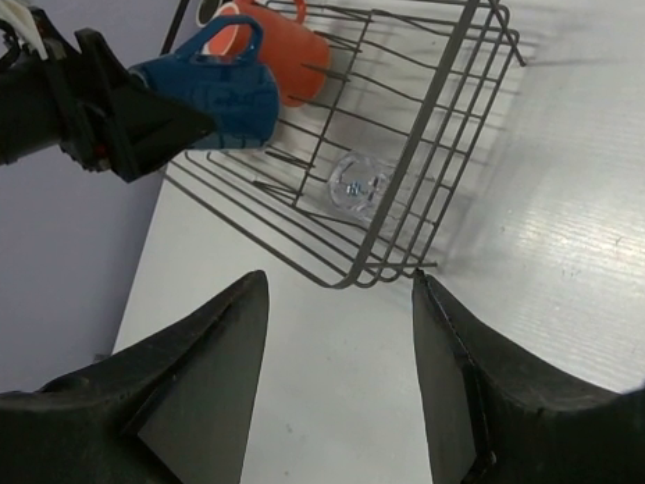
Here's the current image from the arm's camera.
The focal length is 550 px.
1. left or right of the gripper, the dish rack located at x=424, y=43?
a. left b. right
b
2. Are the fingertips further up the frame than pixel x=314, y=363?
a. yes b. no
a
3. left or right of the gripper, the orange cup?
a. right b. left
b
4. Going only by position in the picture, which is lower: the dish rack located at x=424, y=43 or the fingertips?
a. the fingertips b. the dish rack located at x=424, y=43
a
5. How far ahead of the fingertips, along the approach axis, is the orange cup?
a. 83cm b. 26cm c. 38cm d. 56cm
c
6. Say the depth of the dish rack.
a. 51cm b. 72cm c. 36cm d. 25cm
a
